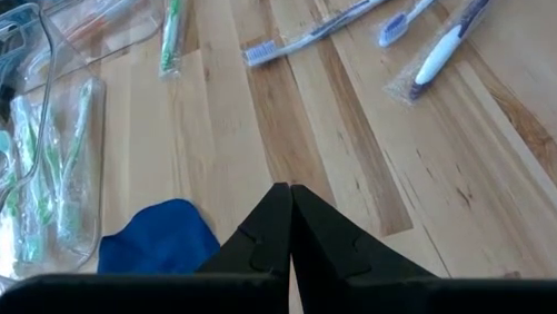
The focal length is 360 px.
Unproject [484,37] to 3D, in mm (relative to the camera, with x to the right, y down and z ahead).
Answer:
(163, -95, 290)

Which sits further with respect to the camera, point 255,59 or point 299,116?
point 255,59

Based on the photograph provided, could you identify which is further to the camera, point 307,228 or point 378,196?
point 378,196

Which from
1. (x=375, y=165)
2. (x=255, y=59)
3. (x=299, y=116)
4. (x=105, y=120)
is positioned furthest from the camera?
(x=105, y=120)

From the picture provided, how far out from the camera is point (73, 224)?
0.312 meters

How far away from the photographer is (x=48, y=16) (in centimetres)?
52.3

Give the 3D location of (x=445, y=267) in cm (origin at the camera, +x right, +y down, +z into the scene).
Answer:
(10.2, 6.8, 22.8)

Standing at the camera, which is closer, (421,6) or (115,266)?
(115,266)

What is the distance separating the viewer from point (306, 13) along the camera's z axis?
362mm

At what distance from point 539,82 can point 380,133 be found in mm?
114

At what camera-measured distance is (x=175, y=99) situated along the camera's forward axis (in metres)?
0.363

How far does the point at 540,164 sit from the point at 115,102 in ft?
1.269

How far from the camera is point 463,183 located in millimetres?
247

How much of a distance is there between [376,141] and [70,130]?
1.067ft

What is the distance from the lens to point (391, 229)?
0.247 metres

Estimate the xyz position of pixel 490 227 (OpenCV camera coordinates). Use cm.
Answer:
(13.1, 4.4, 23.1)

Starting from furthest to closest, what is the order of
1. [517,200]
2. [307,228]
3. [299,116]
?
1. [299,116]
2. [517,200]
3. [307,228]

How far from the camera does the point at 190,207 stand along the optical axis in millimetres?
298

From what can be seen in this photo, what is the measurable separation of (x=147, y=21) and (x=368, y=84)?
0.978 feet

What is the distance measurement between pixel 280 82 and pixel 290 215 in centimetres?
26.1

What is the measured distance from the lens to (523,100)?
10.22 inches

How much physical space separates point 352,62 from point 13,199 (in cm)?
35.6

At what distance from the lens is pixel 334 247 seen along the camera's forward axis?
0.069m
